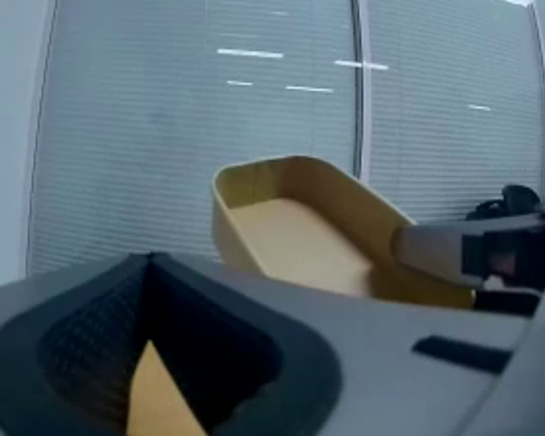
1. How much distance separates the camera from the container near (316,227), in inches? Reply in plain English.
Looking through the camera, the container near (316,227) is about 9.8 inches away.
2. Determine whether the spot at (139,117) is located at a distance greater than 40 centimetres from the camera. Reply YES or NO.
YES
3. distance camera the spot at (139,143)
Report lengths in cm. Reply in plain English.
The estimated depth of the spot at (139,143) from the camera is 77.1 centimetres.
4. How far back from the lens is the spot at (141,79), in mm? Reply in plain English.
The range from the camera to the spot at (141,79) is 725 millimetres.
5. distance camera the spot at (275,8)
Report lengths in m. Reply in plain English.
The range from the camera to the spot at (275,8) is 0.800 metres.
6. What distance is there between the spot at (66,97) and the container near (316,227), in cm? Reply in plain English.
A straight line from the spot at (66,97) to the container near (316,227) would be 81.4 centimetres long.
